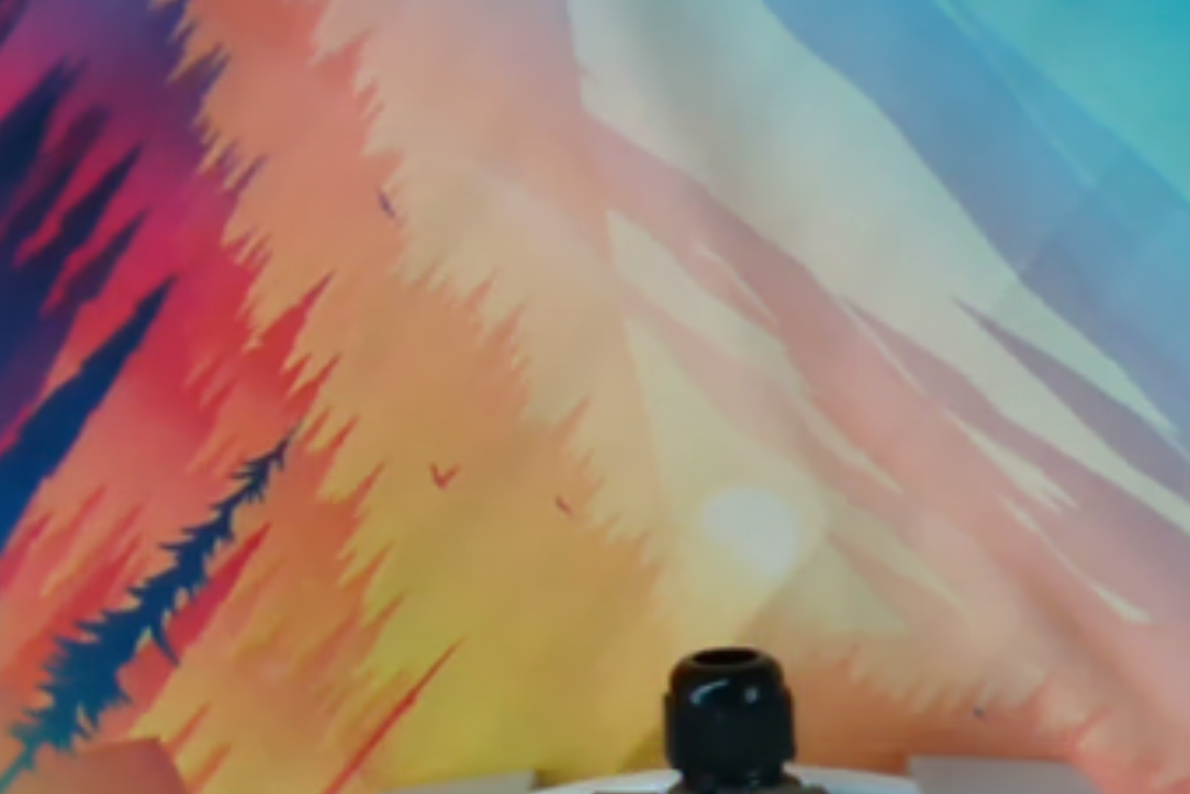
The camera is 34.7 cm above the table.
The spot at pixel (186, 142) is 0.0 cm above the table.
